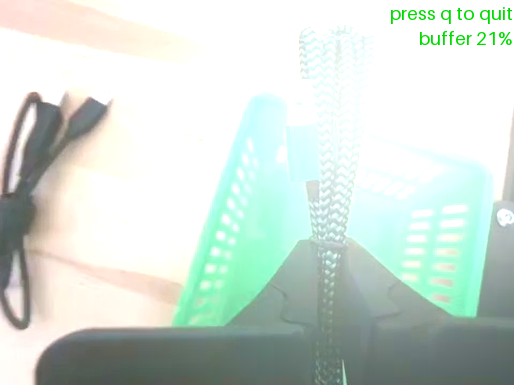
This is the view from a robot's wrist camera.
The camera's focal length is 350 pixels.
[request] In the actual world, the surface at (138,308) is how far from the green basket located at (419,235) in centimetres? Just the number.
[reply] 15.1
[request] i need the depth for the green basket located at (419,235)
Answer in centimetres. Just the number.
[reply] 17.8
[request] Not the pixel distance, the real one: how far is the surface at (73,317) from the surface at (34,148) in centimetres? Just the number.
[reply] 8.7
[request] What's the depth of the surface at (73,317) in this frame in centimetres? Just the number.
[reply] 18.2
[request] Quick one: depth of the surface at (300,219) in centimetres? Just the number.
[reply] 19.3
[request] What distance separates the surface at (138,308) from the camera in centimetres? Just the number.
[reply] 18.4
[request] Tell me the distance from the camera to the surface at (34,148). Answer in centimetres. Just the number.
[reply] 18.3
